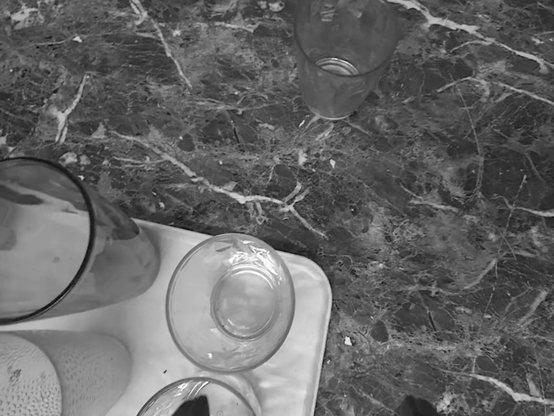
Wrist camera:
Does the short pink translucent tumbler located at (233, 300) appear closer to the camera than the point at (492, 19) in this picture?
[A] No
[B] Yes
[B]
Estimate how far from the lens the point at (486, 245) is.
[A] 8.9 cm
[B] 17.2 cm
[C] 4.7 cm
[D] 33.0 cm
[D]
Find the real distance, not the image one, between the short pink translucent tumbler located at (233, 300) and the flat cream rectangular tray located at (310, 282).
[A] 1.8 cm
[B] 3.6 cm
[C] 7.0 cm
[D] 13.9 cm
[C]
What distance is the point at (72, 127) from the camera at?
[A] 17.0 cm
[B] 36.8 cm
[B]
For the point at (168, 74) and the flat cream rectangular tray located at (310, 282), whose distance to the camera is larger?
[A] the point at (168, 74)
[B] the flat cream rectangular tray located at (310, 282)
[A]
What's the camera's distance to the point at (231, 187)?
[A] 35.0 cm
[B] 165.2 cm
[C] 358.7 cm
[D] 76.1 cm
[A]
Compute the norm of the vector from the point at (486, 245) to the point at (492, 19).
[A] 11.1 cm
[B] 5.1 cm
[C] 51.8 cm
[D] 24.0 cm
[D]
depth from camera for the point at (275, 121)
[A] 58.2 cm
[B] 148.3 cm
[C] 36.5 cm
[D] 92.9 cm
[C]
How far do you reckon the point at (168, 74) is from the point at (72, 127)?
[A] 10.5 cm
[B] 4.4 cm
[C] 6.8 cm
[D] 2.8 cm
[A]
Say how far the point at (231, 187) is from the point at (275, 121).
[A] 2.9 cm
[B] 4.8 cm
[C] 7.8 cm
[C]
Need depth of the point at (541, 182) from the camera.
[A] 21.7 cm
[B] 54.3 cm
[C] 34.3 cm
[C]
